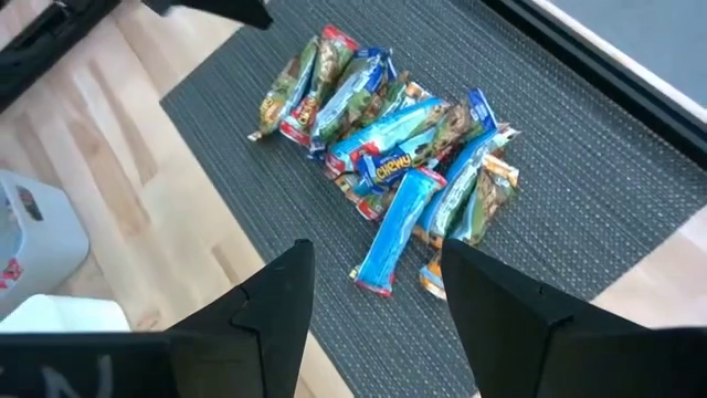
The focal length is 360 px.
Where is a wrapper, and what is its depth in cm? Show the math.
Pixel: (423, 181)
Opposite edges: (370, 289), (429, 170)
Apparent span = sqrt((429 - 370)^2 + (289 - 170)^2) = 133 px
Actual span ≈ 12.1 cm
Distance from the camera = focal length * actual span / apparent span = 360 * 12.1 / 133 = 32.8 cm
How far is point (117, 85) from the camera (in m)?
0.503
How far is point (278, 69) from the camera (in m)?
0.434
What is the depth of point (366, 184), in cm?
34.1
